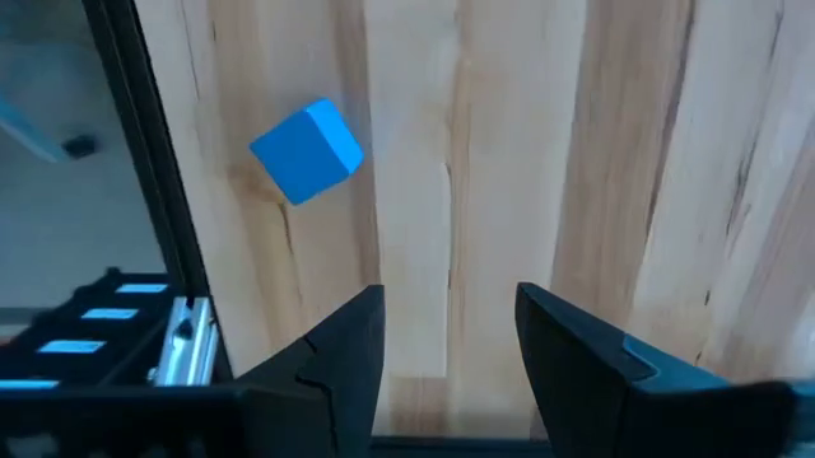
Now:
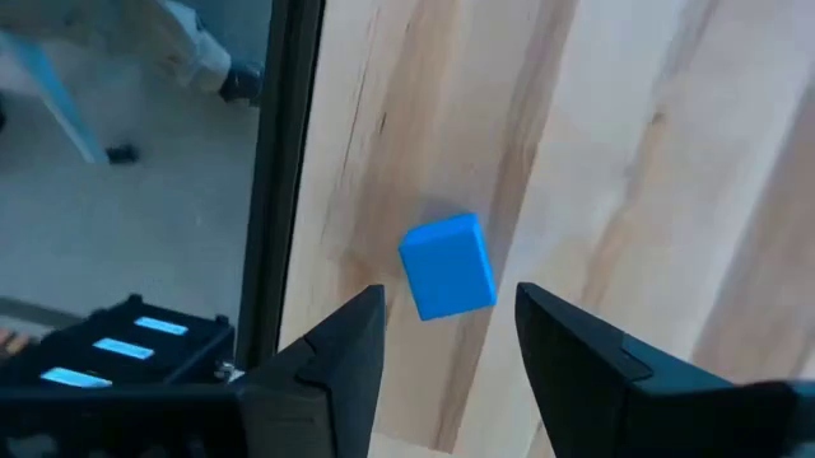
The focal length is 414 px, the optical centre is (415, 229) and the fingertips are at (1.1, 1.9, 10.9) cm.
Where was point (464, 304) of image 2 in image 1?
[325, 180]
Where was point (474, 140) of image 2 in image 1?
[302, 22]
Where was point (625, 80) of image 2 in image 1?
out of view
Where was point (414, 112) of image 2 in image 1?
[238, 11]
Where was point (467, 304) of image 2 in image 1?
[328, 179]
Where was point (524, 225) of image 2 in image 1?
[376, 94]
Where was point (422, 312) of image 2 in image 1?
[291, 198]
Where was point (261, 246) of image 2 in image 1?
[154, 181]
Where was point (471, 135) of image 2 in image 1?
[298, 17]
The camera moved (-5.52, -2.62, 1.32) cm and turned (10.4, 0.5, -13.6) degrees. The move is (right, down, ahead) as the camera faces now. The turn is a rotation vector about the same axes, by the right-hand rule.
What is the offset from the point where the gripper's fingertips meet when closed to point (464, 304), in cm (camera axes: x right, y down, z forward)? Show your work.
Match in image 1: (325, 180)
Lens distortion: small
Corrected for the turn = (325, 180) rotated by (-10.4, -0.5, 13.6) degrees = (327, 235)
Disparity in x = 327 − 464 = -137 px
Pixels from centre = 327 − 415 = -88 px
Depth = (focal length × move right − pixels from centre × move ahead) ÷ disparity = (414 × (-5.52) − (-88) × 1.32) ÷ (-137) = (-2285.28 − (-116.16)) ÷ (-137) = -2169.12 ÷ (-137) = 15.8 cm
Right of the camera = (x − centre x) × depth ÷ focal length = (464 − 415) × 15.8 ÷ 414 = 1.9 cm
Down from the camera = (y − centre y) × depth ÷ focal length = (304 − 229) × 15.8 ÷ 414 = 2.9 cm
From the fingertips = (right, down, depth) − fingertips = (1.9, 2.9, 15.8) − (1.1, 1.9, 10.9) = (0.8, 1.0, 4.9) cm
Is that point where the fingertips would close? no
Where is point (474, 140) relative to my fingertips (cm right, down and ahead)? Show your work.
Match in image 1: (302, 22)
Lens distortion: small
Corrected for the turn = (302, 22) rotated by (-10.4, -0.5, 13.6) degrees = (346, 89)
Disparity in x = 346 − 474 = -128 px
Pixels from centre = 346 − 415 = -69 px
Depth = (focal length × move right − pixels from centre × move ahead) ÷ disparity = (414 × (-5.52) − (-69) × 1.32) ÷ (-128) = (-2285.28 − (-91.08)) ÷ (-128) = -2194.2 ÷ (-128) = 17.1 cm
Right of the camera = (x − centre x) × depth ÷ focal length = (474 − 415) × 17.1 ÷ 414 = 2.4 cm
Down from the camera = (y − centre y) × depth ÷ focal length = (140 − 229) × 17.1 ÷ 414 = -3.7 cm
From the fingertips = (right, down, depth) − fingertips = (2.4, -3.7, 17.1) − (1.1, 1.9, 10.9) = (1.3, -5.6, 6.2) cm
Is that point where the fingertips would close? no
